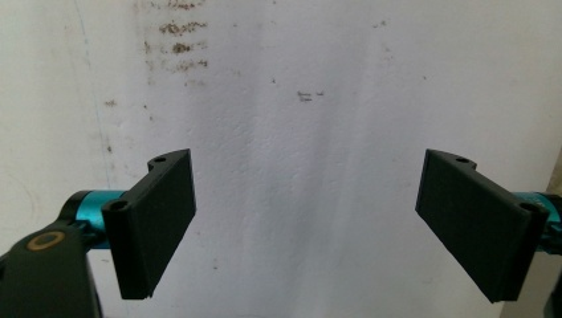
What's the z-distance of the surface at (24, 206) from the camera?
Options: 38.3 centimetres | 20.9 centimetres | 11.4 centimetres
20.9 centimetres
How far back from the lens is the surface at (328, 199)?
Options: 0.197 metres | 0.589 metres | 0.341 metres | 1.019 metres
0.197 metres
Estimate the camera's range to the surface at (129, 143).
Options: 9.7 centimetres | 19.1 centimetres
19.1 centimetres
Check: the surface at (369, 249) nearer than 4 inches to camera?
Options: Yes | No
No
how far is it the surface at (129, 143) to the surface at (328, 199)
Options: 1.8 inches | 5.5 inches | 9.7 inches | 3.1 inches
5.5 inches
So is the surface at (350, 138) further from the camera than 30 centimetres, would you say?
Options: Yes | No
No
